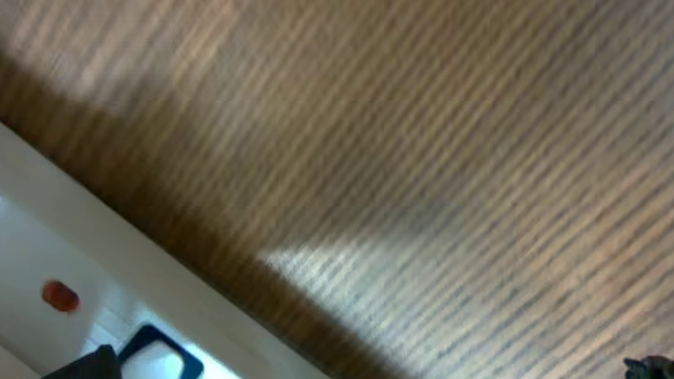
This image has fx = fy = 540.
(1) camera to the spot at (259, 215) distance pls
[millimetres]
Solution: Looking through the camera, the spot at (259, 215) is about 118 millimetres away.
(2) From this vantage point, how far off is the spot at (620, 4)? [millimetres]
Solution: In this image, the depth of the spot at (620, 4) is roughly 89 millimetres.
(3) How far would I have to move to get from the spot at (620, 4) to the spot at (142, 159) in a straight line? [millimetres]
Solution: A straight line from the spot at (620, 4) to the spot at (142, 159) would be 100 millimetres long.
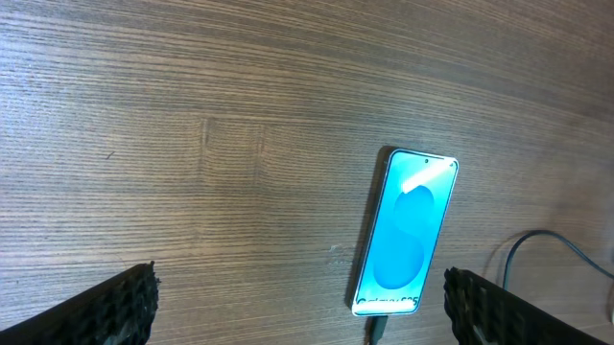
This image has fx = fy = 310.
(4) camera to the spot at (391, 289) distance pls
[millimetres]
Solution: Looking through the camera, the spot at (391, 289) is about 269 millimetres away.
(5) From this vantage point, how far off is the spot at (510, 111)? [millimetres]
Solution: In this image, the depth of the spot at (510, 111) is roughly 282 millimetres.
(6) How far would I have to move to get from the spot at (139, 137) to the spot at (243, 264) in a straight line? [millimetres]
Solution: A straight line from the spot at (139, 137) to the spot at (243, 264) would be 110 millimetres long.
